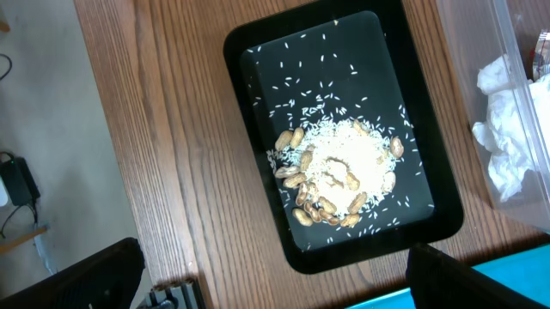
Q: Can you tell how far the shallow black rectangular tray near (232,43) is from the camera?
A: 0.306 m
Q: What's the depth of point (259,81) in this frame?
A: 0.326 m
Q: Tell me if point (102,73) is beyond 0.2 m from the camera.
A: Yep
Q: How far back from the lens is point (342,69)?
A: 0.320 m
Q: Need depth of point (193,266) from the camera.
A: 0.341 m
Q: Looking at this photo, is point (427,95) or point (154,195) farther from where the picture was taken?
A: Point (154,195)
